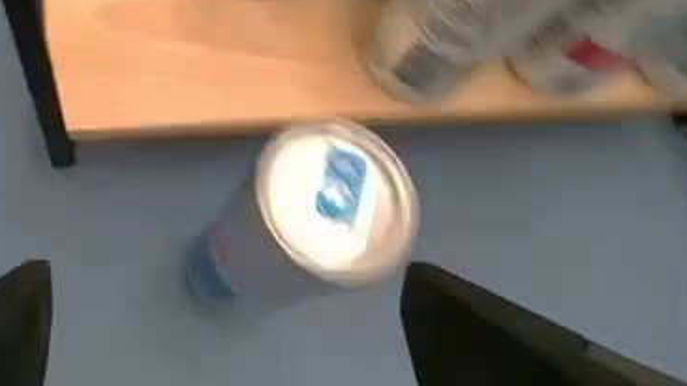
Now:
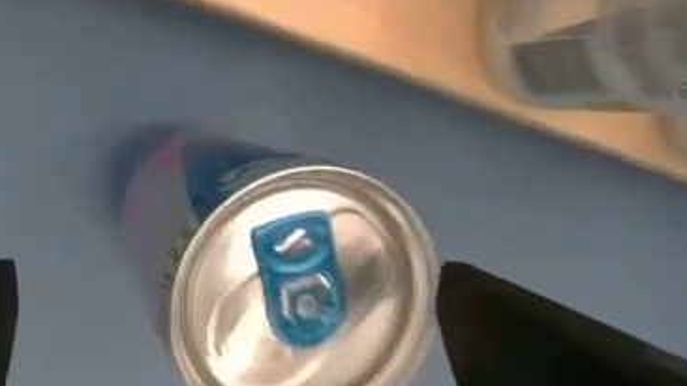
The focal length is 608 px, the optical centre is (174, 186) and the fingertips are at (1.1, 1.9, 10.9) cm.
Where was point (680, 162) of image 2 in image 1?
[541, 94]
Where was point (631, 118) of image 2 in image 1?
[490, 76]
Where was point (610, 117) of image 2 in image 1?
[478, 82]
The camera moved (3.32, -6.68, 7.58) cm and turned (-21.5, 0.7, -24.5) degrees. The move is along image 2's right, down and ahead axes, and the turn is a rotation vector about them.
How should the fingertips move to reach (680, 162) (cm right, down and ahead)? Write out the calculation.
Same point in image 1: (541, 94)
Lens distortion: small
Without the rotation = (541, 94) rotated by (21.5, -0.7, 24.5) degrees = (616, 28)
Parallax in y = 28 - 162 = -134 px
Pixels from centre = 28 - 186 = -158 px
Depth = (focal length * move down - pixels from centre * move ahead) / parallax = (608 * (-6.68) - (-158) * 7.58) / (-134) = (-4061.44 - (-1197.64)) / (-134) = -2863.8 / (-134) = 21.4 cm
Right of the camera ≈ 18.1 cm
Down from the camera ≈ -0.9 cm
From the fingertips = (right, down, depth) - fingertips = (18.1, -0.9, 21.4) - (1.1, 1.9, 10.9) = (17.0, -2.8, 10.5) cm
If I closed now, would that point be between the fingertips? no
